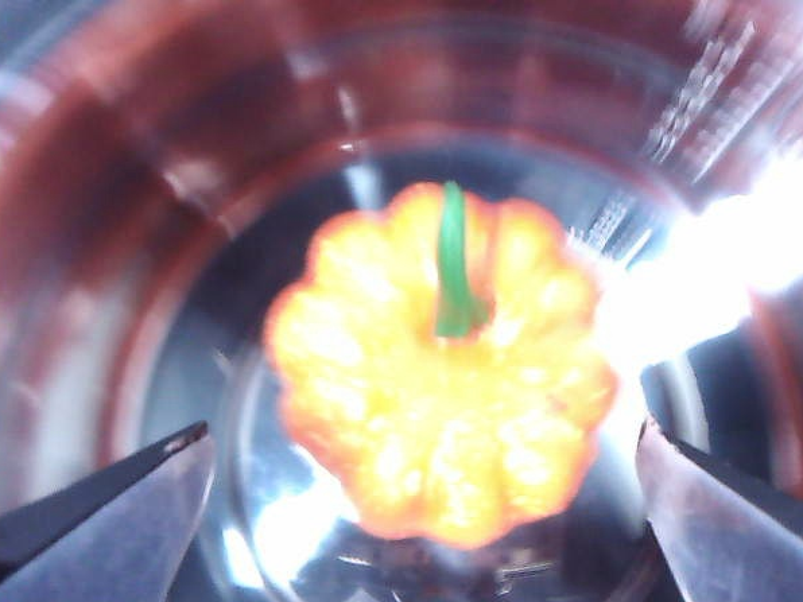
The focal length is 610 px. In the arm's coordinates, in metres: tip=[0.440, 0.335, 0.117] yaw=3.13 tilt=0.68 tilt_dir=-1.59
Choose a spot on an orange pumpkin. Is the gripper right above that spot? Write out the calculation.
Orange pumpkin: pixel (450, 384)
Going straight down, the gripper lands at: (426, 438)
Offset right in the image ≈ 0.005 m
Offset up in the image ≈ 0.010 m
Image right, in the arm's axes = (cos(yaw), sin(yaw)) = (cos(3.13), sin(3.13)) = (-1.000, 0.012)
Image up, in the arm's axes = (-sin(yaw), cos(yaw)) = (-0.012, -1.000)
Move = offset right × image right + offset up × image up = 0.005 × (-1.000, 0.012) + 0.010 × (-0.012, -1.000) = (-0.005, -0.010) m
Target = tip + move = (0.440, 0.335) + (-0.005, -0.010) = (0.435, 0.325) m
Distance to move = √((-0.005)² + (-0.010)²) = 0.011 m
Lined up (within 0.02 m)? 0.011 < 0.02, so yes
